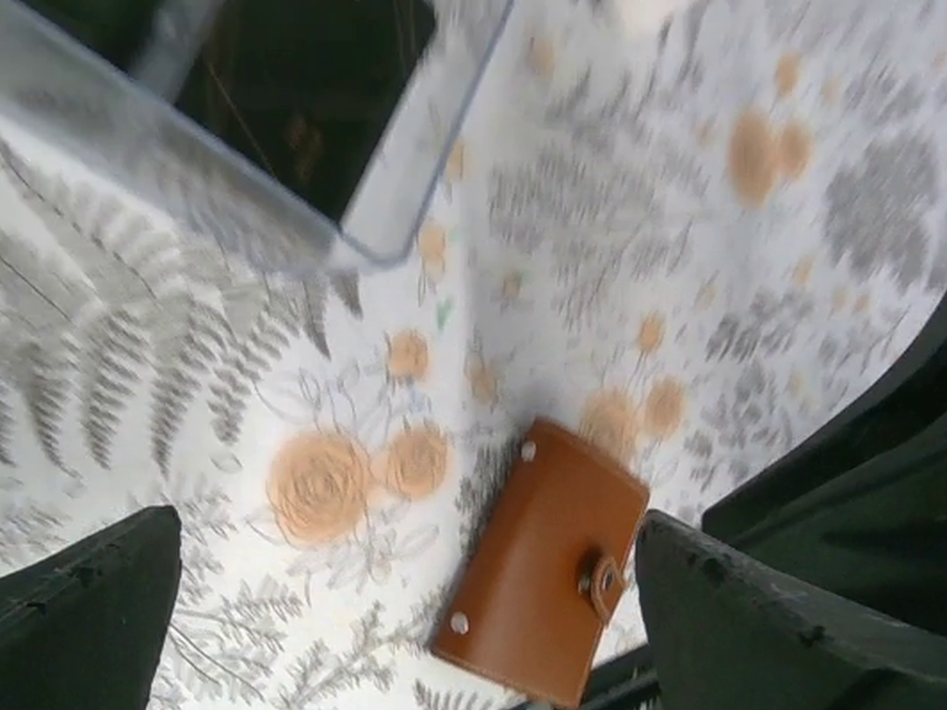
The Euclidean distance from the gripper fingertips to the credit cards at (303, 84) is 16.7 centimeters.
